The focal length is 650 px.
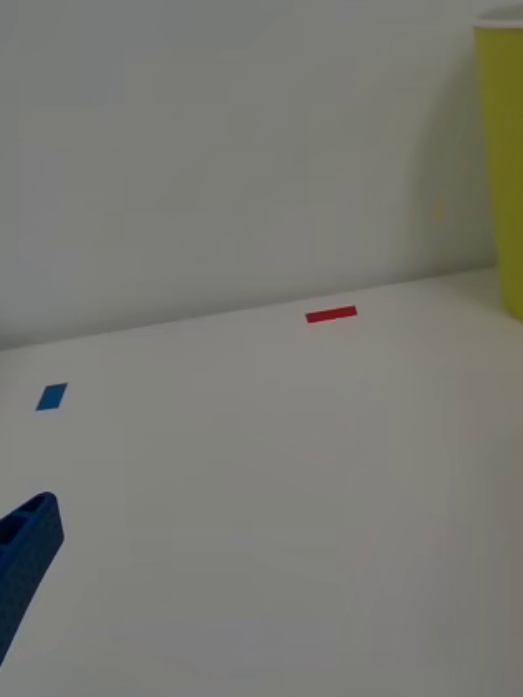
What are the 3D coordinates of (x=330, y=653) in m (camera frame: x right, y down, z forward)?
(0.031, 0.138, 0.298)

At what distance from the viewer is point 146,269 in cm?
61.0

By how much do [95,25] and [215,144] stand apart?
0.130m

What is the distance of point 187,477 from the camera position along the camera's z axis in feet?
1.397

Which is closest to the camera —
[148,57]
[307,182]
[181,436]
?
[181,436]

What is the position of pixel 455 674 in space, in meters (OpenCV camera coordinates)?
(0.083, 0.139, 0.277)

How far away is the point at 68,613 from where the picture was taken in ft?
1.137

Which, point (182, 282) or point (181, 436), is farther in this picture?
point (182, 282)

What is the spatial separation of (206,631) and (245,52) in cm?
42.7

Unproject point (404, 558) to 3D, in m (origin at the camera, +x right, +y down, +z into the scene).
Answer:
(0.074, 0.108, 0.336)

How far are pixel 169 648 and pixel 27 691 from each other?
0.218ft

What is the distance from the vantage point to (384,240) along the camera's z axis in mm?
605

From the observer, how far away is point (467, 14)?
509mm

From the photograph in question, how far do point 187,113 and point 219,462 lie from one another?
0.969 feet

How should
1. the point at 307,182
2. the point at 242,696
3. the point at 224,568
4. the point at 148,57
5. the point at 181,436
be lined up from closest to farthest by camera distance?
the point at 242,696 → the point at 224,568 → the point at 181,436 → the point at 148,57 → the point at 307,182

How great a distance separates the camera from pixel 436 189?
1.907ft

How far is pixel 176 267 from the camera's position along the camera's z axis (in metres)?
0.610

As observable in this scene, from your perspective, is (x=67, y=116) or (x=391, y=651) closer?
(x=391, y=651)

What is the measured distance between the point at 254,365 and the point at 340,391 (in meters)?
0.087

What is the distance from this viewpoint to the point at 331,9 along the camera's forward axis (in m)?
0.505

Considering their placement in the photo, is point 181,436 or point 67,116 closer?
point 181,436

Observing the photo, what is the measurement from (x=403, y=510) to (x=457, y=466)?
49mm

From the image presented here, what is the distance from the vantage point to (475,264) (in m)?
0.620
